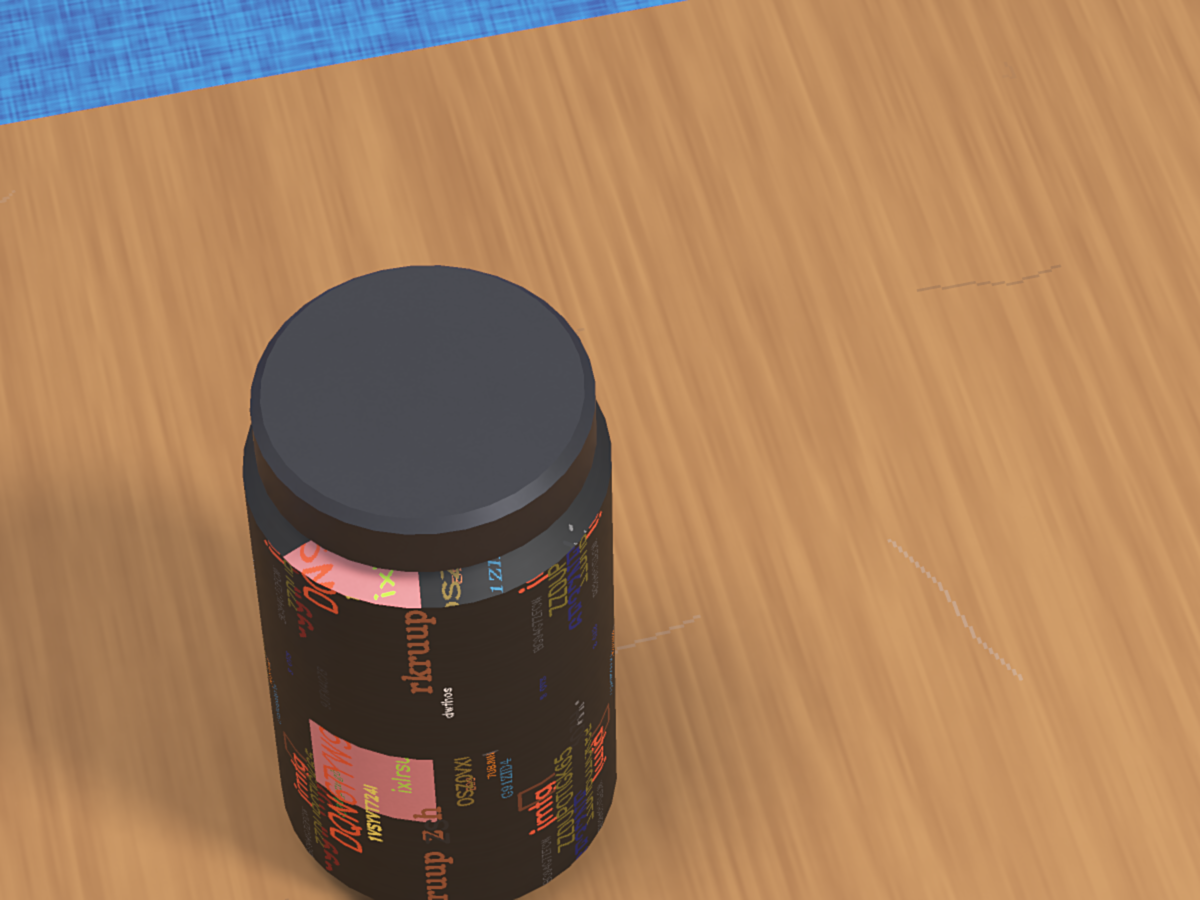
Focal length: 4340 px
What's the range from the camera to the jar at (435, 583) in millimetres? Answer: 766
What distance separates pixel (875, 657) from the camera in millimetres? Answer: 889
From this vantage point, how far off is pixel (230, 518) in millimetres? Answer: 914
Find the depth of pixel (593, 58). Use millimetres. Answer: 995
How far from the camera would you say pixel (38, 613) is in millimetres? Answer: 899
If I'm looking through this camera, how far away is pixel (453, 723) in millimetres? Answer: 795
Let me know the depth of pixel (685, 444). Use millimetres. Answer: 924
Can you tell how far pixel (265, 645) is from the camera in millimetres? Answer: 817
